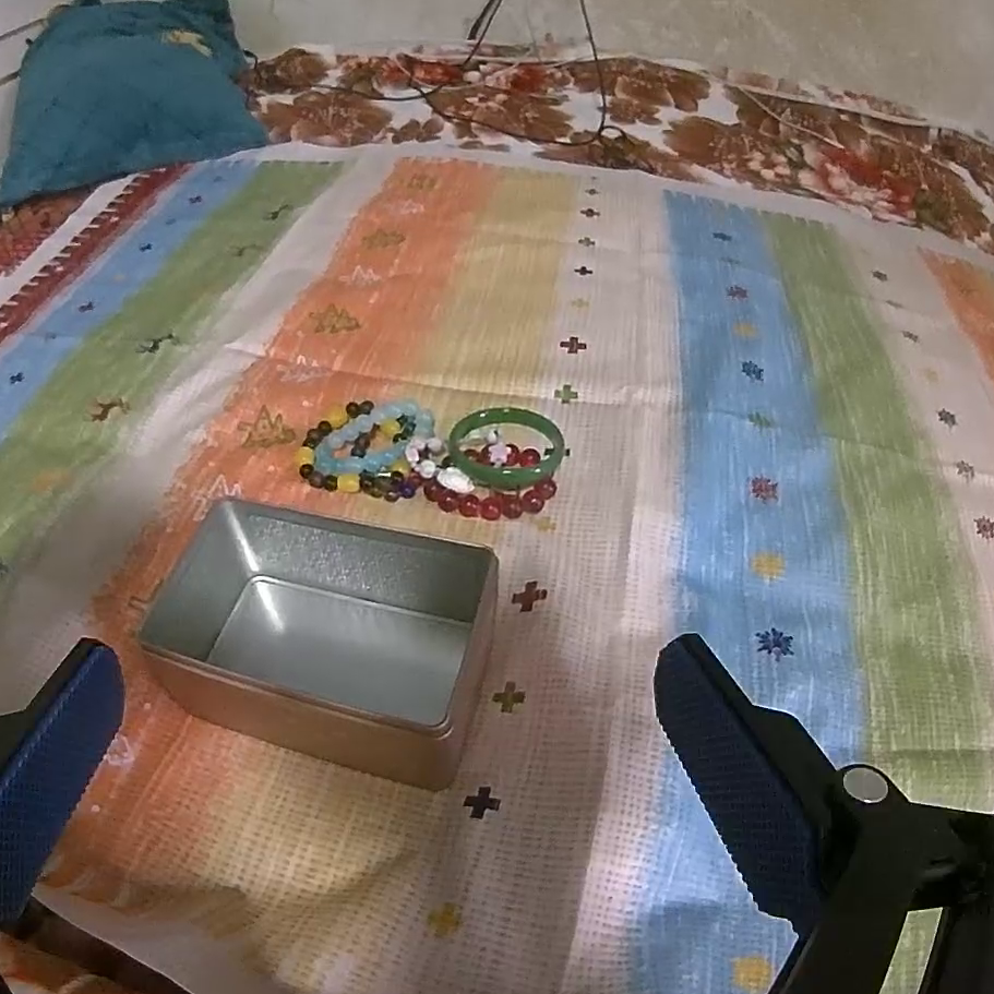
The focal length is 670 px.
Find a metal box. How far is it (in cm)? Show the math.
Pixel: (325, 637)
Edges: (286, 746), (346, 520)
Span in the image = √((346 - 286)² + (746 - 520)²) = 234 px
Actual span ≈ 10.9 cm
Depth = focal length · actual span / span in the image = 670 · 10.9 / 234 = 31.2 cm
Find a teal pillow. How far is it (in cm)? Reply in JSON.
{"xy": [131, 85], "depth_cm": 79.4}
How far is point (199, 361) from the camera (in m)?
0.52
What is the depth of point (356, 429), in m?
0.44
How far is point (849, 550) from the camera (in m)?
0.35
